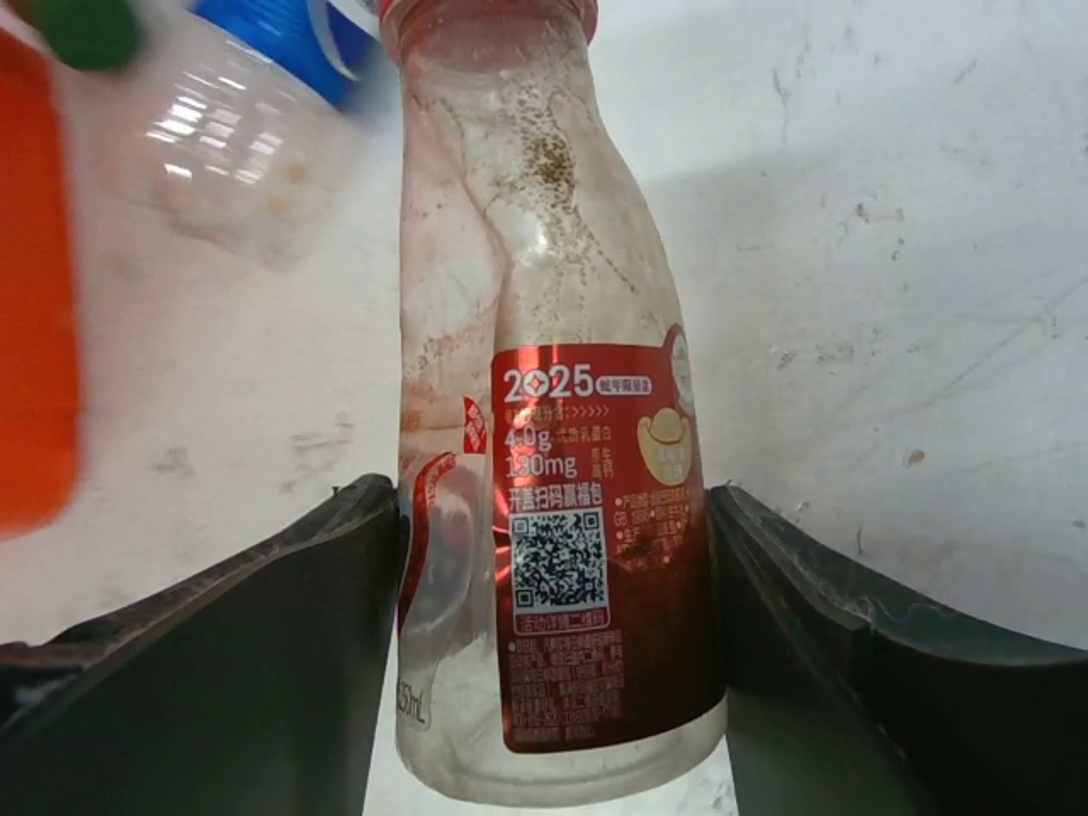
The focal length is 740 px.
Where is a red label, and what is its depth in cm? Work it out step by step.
Position in the image: (611, 672)
Edges: (577, 345), (617, 741)
Apparent size = √((617 − 577)² + (741 − 345)²) = 398 px
Physical size ≈ 5.7 cm
Distance from the camera = focal length × physical size / apparent size = 740 × 5.7 / 398 = 10.6 cm
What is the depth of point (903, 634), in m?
0.073
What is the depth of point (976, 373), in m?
0.204
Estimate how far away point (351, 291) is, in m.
0.276
